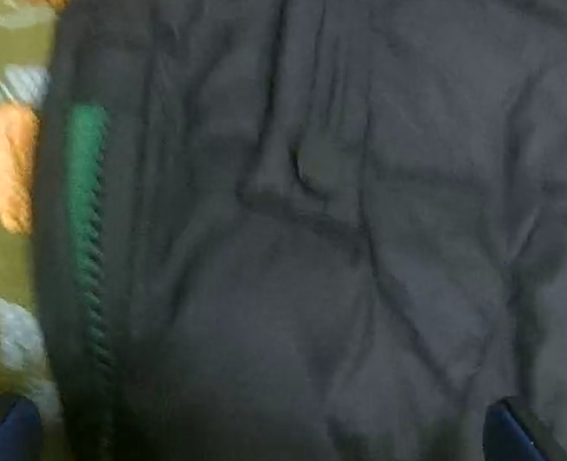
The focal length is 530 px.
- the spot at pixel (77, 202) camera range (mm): 115
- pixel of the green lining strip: (86, 161)
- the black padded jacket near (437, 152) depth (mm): 164
